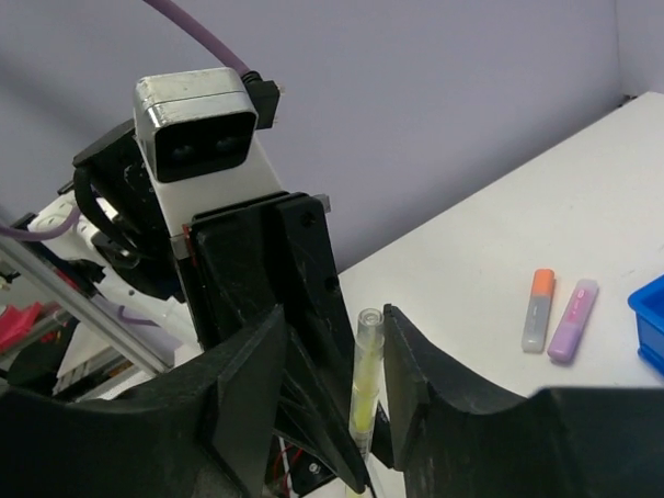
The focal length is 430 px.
Distance from the end of the fingers to the blue tray near <660, 304>, please. A rough figure will do. Tell me briefly.
Answer:
Straight-line range from the fingertips to the blue tray near <660, 304>: 38 cm.
Going 40 cm along the direction the fingers point: short of the purple marker near <567, 335> still? Answer yes or no.
Answer:
No
In image terms, is the purple marker near <567, 335> left of the end effector? Answer yes or no.
Answer:
No
